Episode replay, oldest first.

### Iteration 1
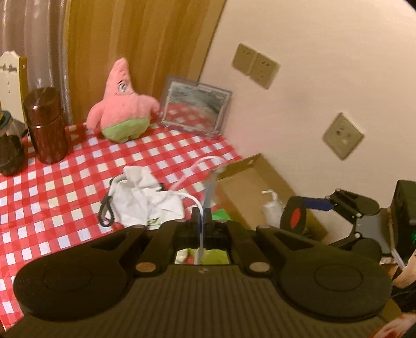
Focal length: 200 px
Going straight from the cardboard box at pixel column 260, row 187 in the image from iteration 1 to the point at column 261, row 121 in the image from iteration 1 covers 20.6 cm.
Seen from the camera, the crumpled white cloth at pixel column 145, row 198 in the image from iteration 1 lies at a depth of 41.2 cm.

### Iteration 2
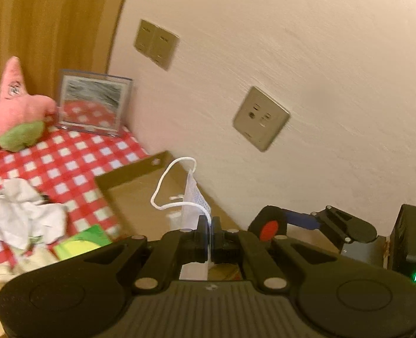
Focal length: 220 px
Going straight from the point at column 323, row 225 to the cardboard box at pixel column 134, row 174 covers 43.6 cm.
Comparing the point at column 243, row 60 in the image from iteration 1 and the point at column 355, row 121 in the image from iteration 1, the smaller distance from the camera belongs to the point at column 355, row 121 in the image from iteration 1.

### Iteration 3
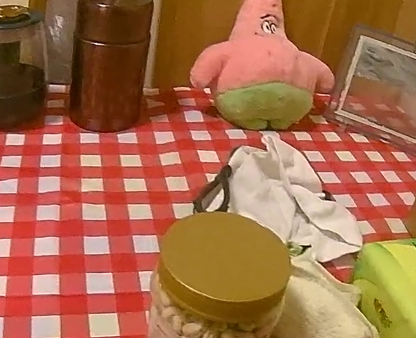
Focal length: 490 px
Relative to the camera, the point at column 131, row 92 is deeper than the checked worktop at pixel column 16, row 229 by 18.6 cm.
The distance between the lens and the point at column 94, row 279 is 46.8 cm.

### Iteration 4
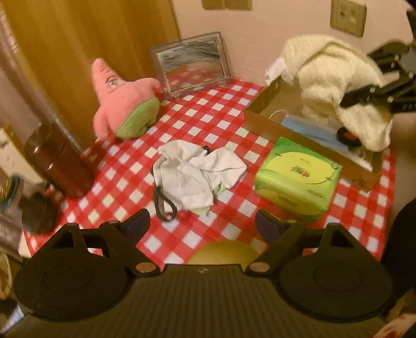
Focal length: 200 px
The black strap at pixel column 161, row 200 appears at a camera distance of 33.8 cm.
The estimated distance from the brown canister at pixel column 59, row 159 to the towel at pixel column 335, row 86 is 51.9 cm.
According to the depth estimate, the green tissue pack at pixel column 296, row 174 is 28.3 cm from the camera.

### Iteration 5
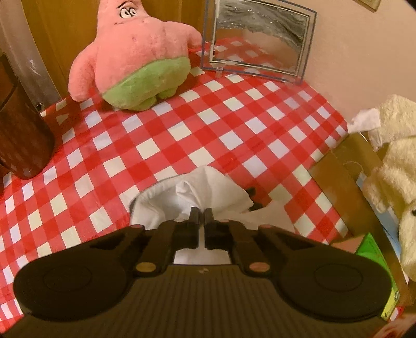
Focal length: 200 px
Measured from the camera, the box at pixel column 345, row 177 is 20.2 cm away.
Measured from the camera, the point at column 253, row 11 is 26.4 cm away.
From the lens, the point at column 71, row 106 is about 30.1 cm away.
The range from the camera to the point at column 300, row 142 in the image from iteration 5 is 29.5 cm.
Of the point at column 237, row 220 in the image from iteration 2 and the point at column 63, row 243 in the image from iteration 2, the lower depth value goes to the point at column 63, row 243 in the image from iteration 2.
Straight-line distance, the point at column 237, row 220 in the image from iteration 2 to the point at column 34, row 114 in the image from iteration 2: 58.2 cm.
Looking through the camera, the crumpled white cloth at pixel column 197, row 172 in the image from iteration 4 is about 36.7 cm away.
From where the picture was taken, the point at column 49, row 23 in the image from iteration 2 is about 37.8 cm away.
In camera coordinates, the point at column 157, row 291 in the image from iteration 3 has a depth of 33.4 cm.
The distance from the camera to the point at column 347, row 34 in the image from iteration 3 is 85.8 cm.
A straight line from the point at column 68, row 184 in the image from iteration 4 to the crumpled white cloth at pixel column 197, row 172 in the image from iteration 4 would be 32.2 cm long.
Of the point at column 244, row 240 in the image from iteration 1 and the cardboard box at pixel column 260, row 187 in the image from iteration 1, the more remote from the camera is the cardboard box at pixel column 260, row 187 in the image from iteration 1.
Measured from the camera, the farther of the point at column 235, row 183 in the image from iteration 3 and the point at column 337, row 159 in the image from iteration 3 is the point at column 337, row 159 in the image from iteration 3.
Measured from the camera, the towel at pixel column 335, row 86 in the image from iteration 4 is 17.8 cm away.
